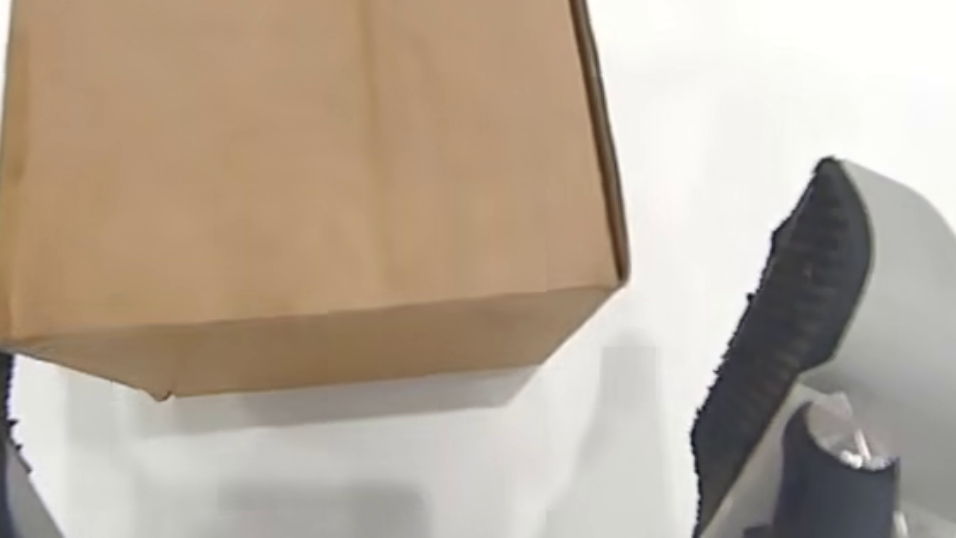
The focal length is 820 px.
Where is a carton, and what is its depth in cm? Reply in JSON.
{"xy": [304, 77], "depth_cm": 10.0}
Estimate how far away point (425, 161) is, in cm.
9.8
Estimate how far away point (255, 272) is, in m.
0.098
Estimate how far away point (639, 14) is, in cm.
20.6
